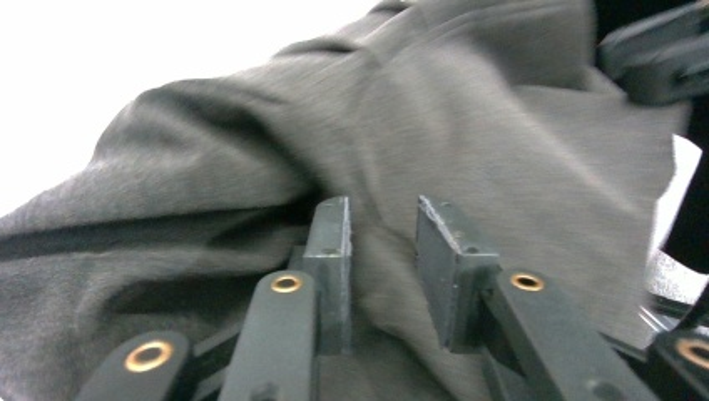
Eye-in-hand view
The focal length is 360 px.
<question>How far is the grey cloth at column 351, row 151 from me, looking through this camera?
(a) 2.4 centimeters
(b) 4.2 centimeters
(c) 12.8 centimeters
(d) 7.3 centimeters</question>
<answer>(c) 12.8 centimeters</answer>
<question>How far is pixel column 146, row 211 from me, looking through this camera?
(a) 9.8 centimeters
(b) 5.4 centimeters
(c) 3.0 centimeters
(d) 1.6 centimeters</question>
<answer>(a) 9.8 centimeters</answer>
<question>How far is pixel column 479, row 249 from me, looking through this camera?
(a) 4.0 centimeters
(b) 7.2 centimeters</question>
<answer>(b) 7.2 centimeters</answer>
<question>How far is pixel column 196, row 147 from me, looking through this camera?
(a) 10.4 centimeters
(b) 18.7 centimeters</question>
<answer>(a) 10.4 centimeters</answer>
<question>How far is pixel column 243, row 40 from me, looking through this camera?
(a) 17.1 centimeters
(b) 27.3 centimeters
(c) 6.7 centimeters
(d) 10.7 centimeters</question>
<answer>(b) 27.3 centimeters</answer>
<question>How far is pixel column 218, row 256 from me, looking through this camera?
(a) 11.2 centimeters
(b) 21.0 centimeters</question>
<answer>(a) 11.2 centimeters</answer>
